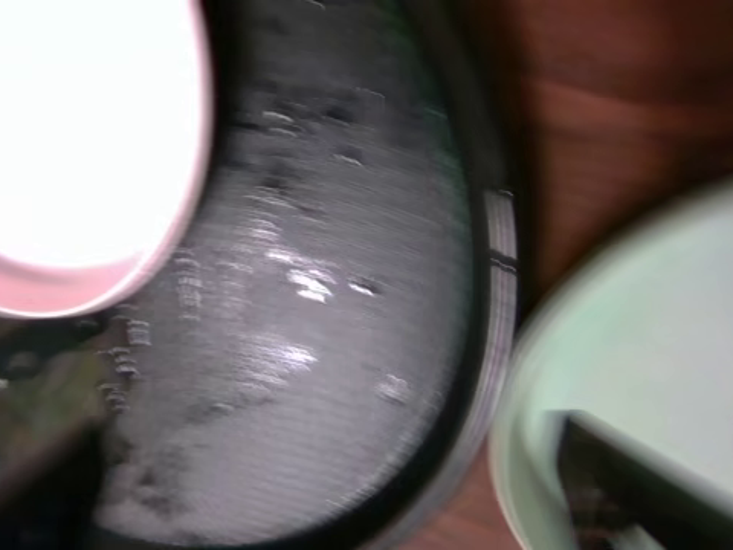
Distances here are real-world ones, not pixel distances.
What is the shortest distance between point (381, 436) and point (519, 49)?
0.489 feet

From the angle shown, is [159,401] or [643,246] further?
[159,401]

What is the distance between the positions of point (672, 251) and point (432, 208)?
74 millimetres

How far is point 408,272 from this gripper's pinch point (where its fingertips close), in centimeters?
9.1

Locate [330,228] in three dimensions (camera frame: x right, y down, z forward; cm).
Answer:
(-1.3, -1.6, 17.4)

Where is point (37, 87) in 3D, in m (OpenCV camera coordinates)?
(-0.121, -0.069, 0.170)

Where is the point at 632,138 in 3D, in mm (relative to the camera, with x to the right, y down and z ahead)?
(77, -40, 151)

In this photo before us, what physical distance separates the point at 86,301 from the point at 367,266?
120mm

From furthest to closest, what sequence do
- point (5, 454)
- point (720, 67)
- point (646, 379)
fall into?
point (5, 454) > point (646, 379) > point (720, 67)

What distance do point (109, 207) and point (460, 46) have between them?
13.9cm

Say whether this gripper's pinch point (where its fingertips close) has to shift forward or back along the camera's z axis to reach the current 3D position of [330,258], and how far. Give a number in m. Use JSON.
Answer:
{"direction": "forward", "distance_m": 0.084}

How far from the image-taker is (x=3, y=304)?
0.663ft

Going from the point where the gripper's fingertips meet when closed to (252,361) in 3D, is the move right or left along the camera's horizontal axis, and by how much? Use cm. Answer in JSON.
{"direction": "left", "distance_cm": 3.8}

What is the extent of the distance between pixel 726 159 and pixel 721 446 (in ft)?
0.341

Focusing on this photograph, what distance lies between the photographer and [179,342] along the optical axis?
8.10 inches

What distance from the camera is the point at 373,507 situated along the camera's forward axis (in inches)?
8.68

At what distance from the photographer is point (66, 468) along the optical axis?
0.228ft

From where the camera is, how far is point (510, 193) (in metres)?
0.161

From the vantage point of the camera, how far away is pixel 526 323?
17.5cm

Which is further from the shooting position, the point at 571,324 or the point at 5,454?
the point at 5,454

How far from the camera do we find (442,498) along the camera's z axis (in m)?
0.205

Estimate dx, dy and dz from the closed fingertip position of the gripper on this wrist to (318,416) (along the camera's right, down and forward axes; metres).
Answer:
(-0.011, 0.025, 0.113)

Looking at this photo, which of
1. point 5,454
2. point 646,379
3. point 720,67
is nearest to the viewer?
point 720,67

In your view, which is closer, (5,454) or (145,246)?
(145,246)

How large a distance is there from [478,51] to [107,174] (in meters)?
0.138

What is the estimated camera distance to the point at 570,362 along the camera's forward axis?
0.180 m

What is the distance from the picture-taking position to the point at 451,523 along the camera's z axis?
0.221m
